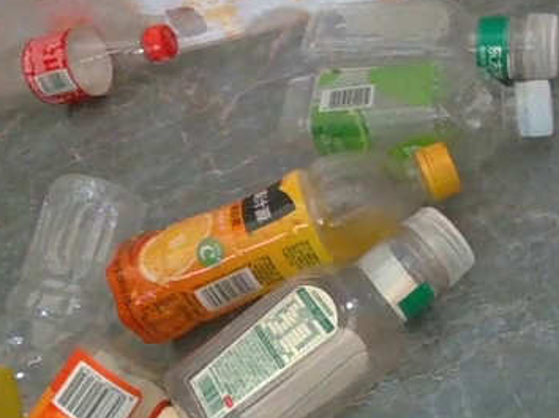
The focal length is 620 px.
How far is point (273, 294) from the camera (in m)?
0.311
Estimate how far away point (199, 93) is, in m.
0.511
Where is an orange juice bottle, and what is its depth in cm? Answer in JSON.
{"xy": [179, 276], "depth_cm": 33.6}
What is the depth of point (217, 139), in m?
0.473
